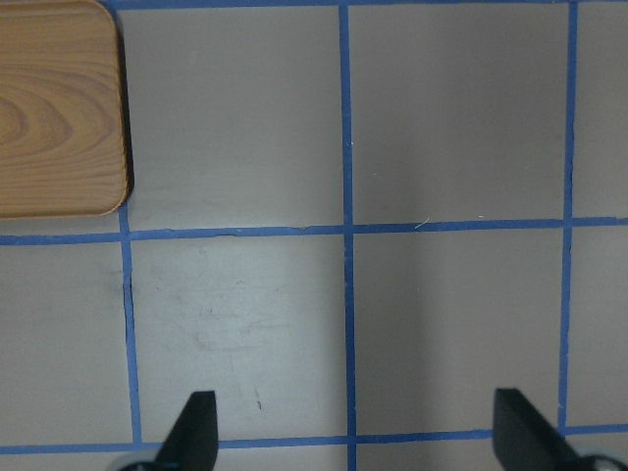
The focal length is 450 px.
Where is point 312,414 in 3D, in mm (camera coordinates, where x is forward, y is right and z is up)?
(510, -6, -202)

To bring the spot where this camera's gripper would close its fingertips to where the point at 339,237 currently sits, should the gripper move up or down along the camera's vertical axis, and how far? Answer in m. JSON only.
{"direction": "up", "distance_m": 0.055}

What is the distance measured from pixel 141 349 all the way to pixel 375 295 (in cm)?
26.4

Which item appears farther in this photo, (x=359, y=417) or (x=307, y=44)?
(x=359, y=417)

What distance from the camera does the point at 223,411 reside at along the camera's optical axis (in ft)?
1.668

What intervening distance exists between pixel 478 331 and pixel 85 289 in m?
0.434

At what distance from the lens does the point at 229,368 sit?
19.85 inches

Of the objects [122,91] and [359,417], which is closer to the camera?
[122,91]

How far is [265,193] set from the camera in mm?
488

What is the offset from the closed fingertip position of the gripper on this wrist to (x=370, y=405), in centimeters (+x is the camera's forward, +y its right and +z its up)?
(35.0, 4.7, -13.4)

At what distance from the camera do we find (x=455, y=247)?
0.497 metres

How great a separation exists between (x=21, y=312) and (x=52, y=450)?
0.161 metres

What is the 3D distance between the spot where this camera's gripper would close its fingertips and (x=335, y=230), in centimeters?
33.8

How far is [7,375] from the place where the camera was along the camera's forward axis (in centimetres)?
50.0

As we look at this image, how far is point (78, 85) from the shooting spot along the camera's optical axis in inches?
18.58

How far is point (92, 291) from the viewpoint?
49.4 cm

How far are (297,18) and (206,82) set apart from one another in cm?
11.7

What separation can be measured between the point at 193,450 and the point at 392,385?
1.382 ft

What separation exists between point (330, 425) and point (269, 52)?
1.355ft

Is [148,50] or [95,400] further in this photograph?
[95,400]

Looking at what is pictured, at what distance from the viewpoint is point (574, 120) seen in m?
0.487

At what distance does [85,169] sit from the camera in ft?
1.573

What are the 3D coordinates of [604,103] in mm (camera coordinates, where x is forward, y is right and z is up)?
(486, 308, 141)

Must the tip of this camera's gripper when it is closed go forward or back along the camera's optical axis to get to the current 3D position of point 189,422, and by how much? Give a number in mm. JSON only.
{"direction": "back", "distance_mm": 36}

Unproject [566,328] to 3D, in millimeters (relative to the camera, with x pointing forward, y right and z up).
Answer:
(508, 278, -105)
